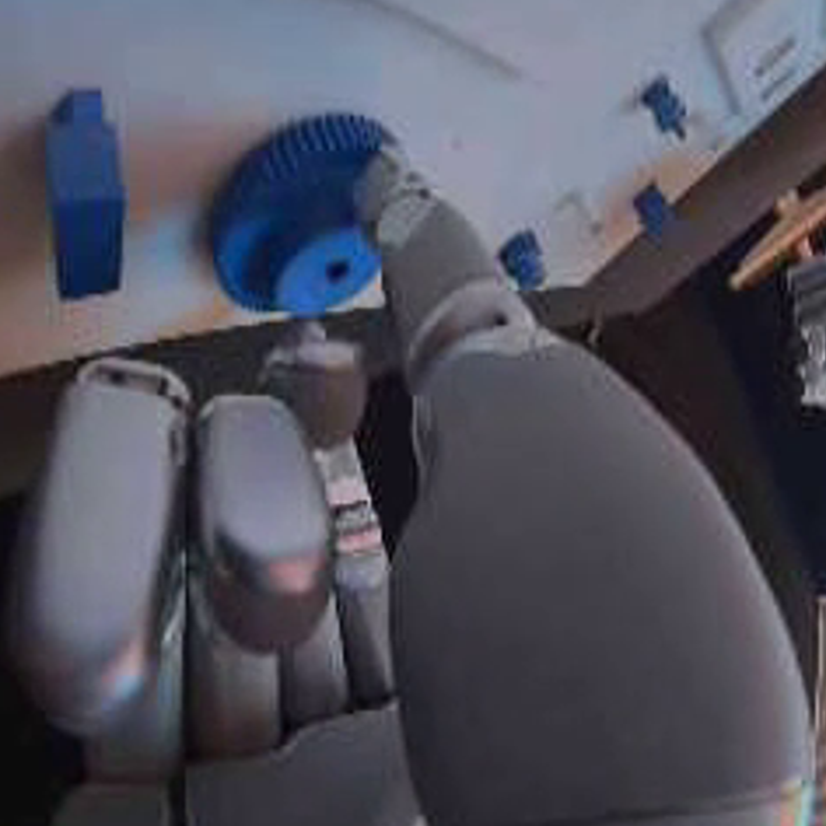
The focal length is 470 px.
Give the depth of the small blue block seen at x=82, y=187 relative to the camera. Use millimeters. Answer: 60 mm or so.
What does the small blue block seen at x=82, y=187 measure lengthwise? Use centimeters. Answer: Roughly 3.2 cm at its longest.
